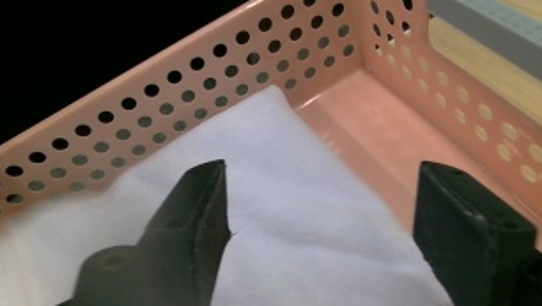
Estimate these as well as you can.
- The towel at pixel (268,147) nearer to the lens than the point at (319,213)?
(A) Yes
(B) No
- (B) No
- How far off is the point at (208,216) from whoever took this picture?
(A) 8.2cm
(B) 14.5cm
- (A) 8.2cm
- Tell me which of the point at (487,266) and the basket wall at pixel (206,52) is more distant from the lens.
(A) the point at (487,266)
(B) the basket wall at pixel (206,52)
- (B) the basket wall at pixel (206,52)
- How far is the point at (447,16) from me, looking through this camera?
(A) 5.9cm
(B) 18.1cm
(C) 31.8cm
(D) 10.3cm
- (B) 18.1cm
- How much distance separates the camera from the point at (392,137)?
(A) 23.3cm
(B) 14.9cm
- (A) 23.3cm
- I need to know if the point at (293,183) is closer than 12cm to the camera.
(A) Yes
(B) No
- (B) No
